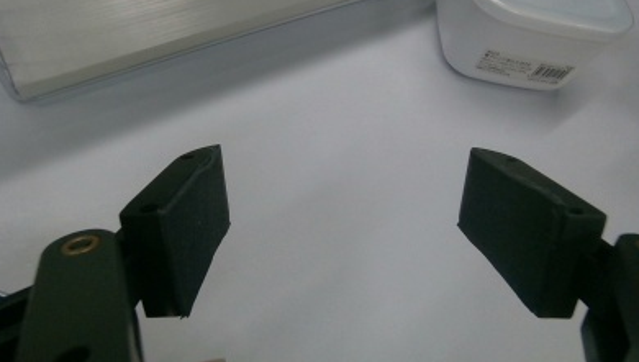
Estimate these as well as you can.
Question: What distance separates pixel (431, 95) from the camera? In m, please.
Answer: 0.265

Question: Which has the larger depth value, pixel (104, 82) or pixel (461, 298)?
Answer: pixel (104, 82)

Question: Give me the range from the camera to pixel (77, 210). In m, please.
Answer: 0.182

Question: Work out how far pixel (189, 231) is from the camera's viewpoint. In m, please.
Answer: 0.083

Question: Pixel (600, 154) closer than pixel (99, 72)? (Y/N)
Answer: N

